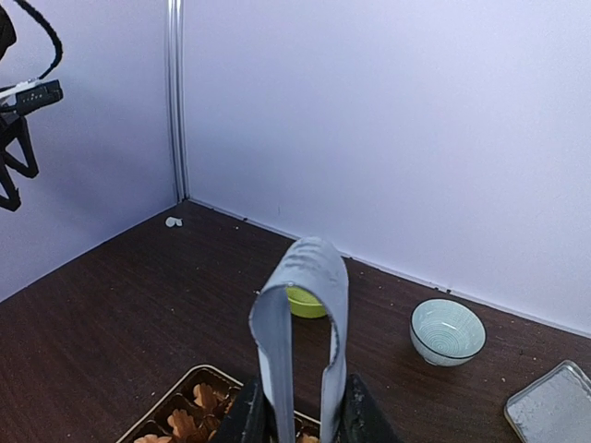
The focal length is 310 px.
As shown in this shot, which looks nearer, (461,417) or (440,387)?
(461,417)

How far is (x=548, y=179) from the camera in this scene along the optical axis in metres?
0.387

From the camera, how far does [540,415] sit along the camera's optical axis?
280 mm

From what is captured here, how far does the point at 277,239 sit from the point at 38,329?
492 mm

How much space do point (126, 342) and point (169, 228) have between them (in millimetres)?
324

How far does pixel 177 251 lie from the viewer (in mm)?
586

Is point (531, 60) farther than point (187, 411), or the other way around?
point (531, 60)

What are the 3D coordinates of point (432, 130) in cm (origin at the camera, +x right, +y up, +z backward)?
(21.4, 14.3, -46.3)

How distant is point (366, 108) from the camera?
50.5cm

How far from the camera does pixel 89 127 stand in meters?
0.532

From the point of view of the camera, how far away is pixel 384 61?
45.6 cm

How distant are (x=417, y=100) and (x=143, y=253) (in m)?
0.574

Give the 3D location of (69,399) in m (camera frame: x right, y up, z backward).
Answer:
(-0.293, -0.228, -0.276)

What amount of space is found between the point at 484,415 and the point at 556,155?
39.4cm

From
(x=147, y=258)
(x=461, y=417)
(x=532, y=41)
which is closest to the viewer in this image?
(x=461, y=417)

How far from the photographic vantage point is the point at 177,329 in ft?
1.360

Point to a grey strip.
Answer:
[317,262]

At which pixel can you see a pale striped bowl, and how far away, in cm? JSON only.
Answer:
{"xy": [448, 330], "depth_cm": 40.6}

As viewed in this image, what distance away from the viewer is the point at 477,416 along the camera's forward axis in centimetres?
30.1
